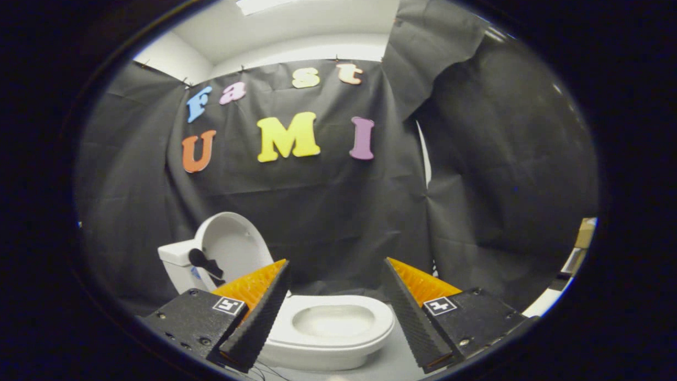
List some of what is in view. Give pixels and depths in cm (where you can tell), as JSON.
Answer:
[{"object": "black cloth wall", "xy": [323, 212], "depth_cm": 106.8}, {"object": "pale slit", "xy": [425, 152], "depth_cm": 94.8}, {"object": "toilet lid", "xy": [237, 247]}, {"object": "light grey floor", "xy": [390, 366]}]

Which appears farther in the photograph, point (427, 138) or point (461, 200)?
point (427, 138)

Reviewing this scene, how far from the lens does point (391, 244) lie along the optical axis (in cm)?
106.7

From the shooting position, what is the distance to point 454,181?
0.724 metres

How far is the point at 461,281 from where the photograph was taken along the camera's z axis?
23.21 inches

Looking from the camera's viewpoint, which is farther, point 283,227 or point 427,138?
point 283,227

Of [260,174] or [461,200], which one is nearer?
[461,200]

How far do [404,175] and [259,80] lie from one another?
133.7 cm

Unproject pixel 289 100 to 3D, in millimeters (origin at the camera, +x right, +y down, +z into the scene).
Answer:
(-329, -700, 1018)

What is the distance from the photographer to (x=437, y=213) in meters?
0.868

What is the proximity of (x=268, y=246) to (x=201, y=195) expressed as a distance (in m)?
0.626

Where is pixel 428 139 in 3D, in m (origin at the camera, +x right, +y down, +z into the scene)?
(0.507, -0.330, 0.871)

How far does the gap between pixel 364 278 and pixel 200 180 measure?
137.4 cm

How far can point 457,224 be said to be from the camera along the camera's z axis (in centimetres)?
70.4

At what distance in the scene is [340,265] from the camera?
3.538ft

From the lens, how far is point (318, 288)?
106.1 centimetres

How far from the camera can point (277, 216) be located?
3.414 ft

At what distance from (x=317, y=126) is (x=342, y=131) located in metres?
0.157
